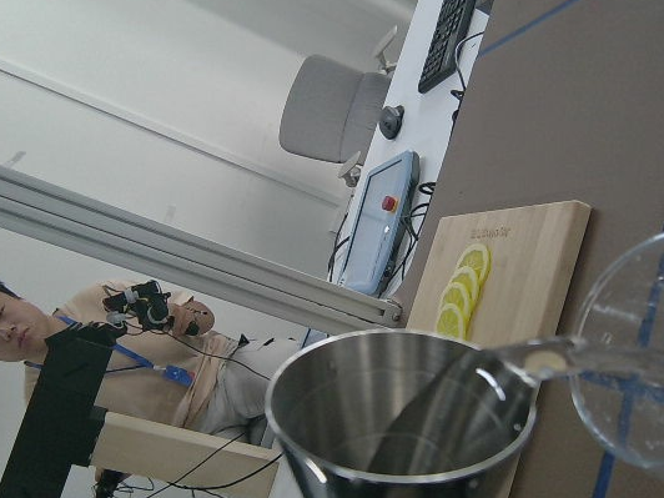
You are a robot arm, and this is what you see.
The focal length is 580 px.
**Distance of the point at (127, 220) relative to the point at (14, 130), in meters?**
2.08 meters

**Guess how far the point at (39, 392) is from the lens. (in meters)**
1.18 meters

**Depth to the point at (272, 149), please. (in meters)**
2.72 meters

